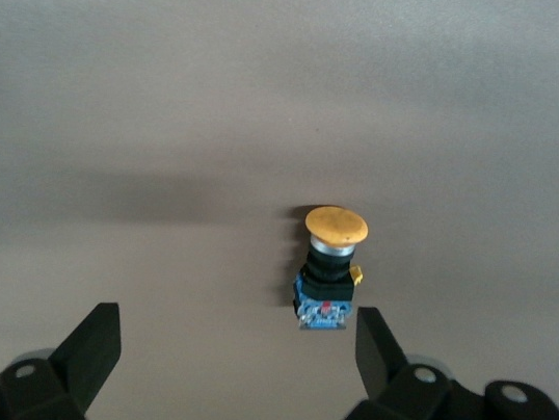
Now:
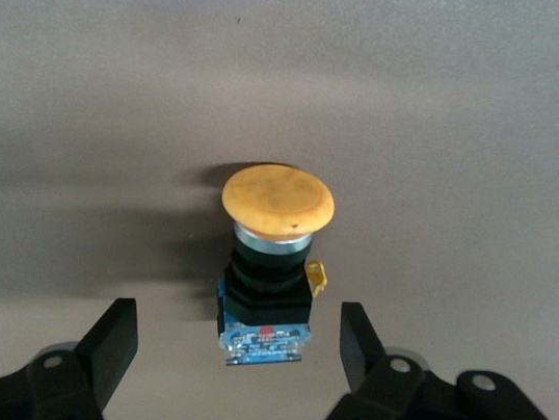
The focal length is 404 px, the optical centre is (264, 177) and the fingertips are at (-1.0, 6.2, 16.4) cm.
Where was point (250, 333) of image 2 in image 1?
[316, 306]
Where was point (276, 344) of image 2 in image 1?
[331, 315]
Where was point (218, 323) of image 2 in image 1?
[295, 303]
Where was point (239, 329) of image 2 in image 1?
[310, 303]
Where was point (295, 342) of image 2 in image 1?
[343, 315]
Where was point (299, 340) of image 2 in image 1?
[345, 313]
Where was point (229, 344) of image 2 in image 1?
[303, 314]
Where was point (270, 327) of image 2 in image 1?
[329, 303]
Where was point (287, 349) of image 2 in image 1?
[337, 320]
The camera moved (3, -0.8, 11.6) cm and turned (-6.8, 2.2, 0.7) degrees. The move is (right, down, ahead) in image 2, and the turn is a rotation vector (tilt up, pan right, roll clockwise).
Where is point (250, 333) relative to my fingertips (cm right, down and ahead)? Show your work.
Same point in image 1: (316, 306)
Lens distortion: small
With the camera's turn undone = (316, 306) rotated by (6.8, -2.2, -0.7) degrees = (300, 254)
Parallax in y = 254 - 333 = -79 px
Pixels from centre = 254 - 177 = 77 px
Depth = (focal length · move down - pixels from centre · move ahead) / parallax = (404 · (-0.8) - 77 · 11.6) / (-79) = (-323.2 - 893.2) / (-79) = -1216.4 / (-79) = 15.4 cm
Right of the camera = (x - centre x) · depth / focal length = (250 - 264) · 15.4 / 404 = -0.5 cm
Down from the camera = (y - centre y) · depth / focal length = (333 - 177) · 15.4 / 404 = 5.9 cm
From the fingertips = (right, down, depth) - fingertips = (-0.5, 5.9, 15.4) - (-1.0, 6.2, 16.4) = (0.5, -0.3, -1.0) cm
Would the fingertips close on that exact spot? yes
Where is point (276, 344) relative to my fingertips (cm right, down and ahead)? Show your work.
Same point in image 1: (331, 315)
Lens distortion: small
With the camera's turn undone = (331, 315) rotated by (6.8, -2.2, -0.7) degrees = (315, 262)
Parallax in y = 262 - 344 = -82 px
Pixels from centre = 262 - 177 = 85 px
Depth = (focal length · move down - pixels from centre · move ahead) / parallax = (404 · (-0.8) - 85 · 11.6) / (-82) = (-323.2 - 986) / (-82) = -1309.2 / (-82) = 16.0 cm
Right of the camera = (x - centre x) · depth / focal length = (276 - 264) · 16.0 / 404 = 0.5 cm
Down from the camera = (y - centre y) · depth / focal length = (344 - 177) · 16.0 / 404 = 6.6 cm
From the fingertips = (right, down, depth) - fingertips = (0.5, 6.6, 16.0) - (-1.0, 6.2, 16.4) = (1.5, 0.4, -0.4) cm
Would the fingertips close on that exact spot? yes
